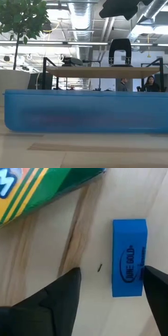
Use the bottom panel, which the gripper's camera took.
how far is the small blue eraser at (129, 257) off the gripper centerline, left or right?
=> Right by 11mm
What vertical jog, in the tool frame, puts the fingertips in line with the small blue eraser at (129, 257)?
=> Up by 12mm
